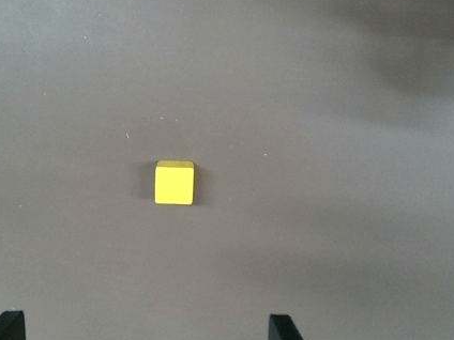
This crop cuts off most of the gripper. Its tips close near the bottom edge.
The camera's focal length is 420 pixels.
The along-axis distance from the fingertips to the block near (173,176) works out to 38 cm.
